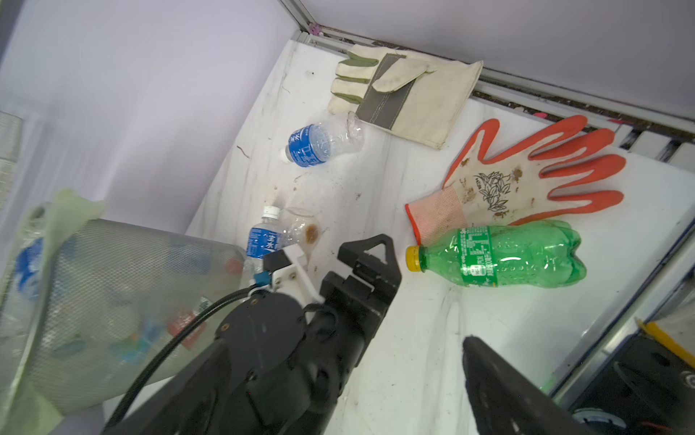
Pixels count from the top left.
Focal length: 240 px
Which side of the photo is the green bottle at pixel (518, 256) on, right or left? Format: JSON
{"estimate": "right"}

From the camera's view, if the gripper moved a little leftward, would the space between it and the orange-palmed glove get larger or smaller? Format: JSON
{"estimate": "larger"}

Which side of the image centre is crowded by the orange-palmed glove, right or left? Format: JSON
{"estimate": "right"}

